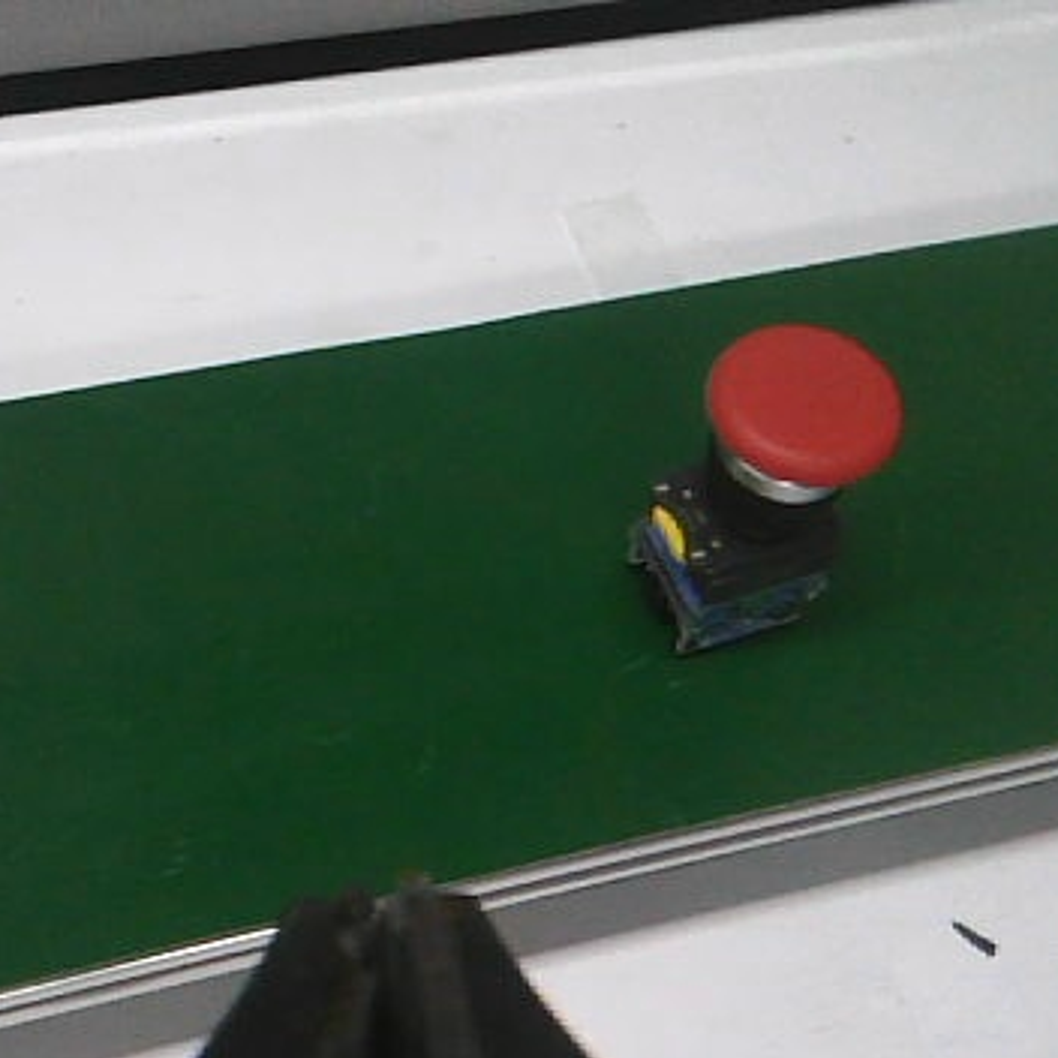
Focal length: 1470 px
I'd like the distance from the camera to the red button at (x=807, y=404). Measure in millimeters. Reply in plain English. From the lens, the red button at (x=807, y=404) is about 281 millimeters away.
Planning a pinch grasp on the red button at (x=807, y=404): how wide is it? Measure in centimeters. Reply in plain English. Width-wise, the red button at (x=807, y=404) comes in at 3.6 centimeters.
